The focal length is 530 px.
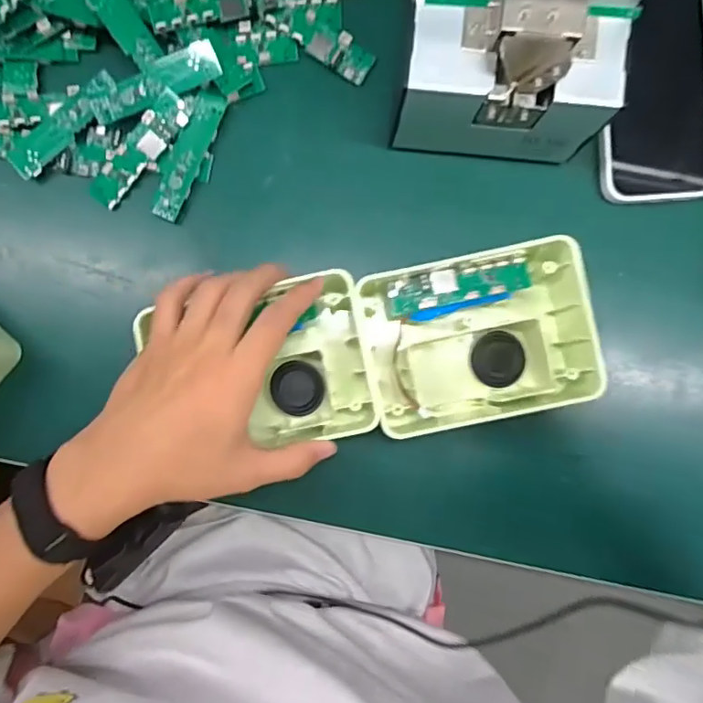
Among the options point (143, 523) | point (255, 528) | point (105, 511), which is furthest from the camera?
point (255, 528)

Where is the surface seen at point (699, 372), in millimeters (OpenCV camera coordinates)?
(240, 15, 389)

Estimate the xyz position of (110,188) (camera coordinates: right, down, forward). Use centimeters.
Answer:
(-17.4, -11.7, 37.5)

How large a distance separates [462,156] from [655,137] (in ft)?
0.45

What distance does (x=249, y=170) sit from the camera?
0.39m

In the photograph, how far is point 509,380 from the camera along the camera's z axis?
1.245 feet

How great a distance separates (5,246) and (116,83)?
0.468 ft

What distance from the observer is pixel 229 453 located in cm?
29.9

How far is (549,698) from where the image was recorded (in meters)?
0.45

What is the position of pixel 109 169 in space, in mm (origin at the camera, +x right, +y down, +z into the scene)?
(-174, -130, 373)

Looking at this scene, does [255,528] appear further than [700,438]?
Yes

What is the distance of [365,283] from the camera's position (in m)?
0.34

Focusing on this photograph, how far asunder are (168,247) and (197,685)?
0.928ft

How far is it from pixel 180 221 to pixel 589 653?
47.6 cm

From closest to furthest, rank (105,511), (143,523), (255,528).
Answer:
(105,511)
(143,523)
(255,528)

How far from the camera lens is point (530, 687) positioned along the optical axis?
45.2cm

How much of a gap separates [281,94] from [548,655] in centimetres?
50.0

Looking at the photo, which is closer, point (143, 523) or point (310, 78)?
point (143, 523)

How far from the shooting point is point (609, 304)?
1.295 ft

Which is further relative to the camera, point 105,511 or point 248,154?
point 248,154

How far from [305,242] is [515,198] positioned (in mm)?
153

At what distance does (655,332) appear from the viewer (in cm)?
39.3

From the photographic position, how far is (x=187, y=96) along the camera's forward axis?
375 millimetres
